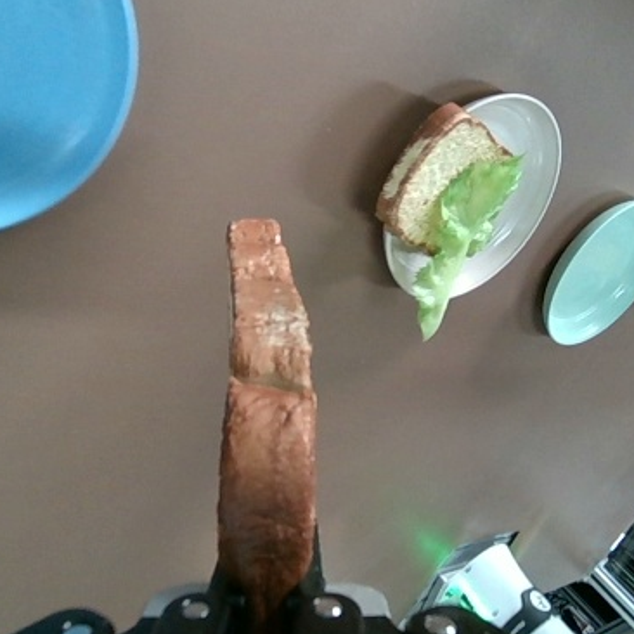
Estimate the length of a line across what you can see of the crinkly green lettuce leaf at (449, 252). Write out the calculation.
Actual size ≈ 13.8 cm
Endpoints: (419, 315), (493, 162)
Size in the image = √((493 - 419)² + (315 - 162)²) = 170 px
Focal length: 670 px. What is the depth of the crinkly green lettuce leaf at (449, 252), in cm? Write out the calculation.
Depth = focal length · actual size / size in the image = 670 · 13.8 / 170 = 54.4 cm
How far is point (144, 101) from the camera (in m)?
0.41
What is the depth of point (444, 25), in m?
0.50
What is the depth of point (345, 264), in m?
0.58
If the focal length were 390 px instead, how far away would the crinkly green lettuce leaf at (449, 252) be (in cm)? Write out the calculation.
Depth = focal length · actual size / size in the image = 390 · 13.8 / 170 = 31.7 cm
